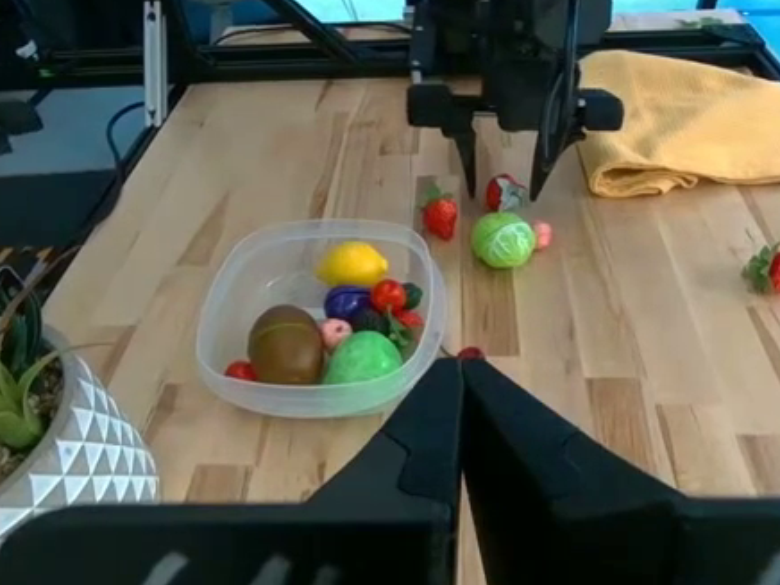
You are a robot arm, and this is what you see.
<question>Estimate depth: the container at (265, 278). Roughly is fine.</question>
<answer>496 mm</answer>
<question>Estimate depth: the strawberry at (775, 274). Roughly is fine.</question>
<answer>442 mm</answer>
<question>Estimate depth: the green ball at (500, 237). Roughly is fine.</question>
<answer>466 mm</answer>
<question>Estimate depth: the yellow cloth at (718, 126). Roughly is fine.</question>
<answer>560 mm</answer>
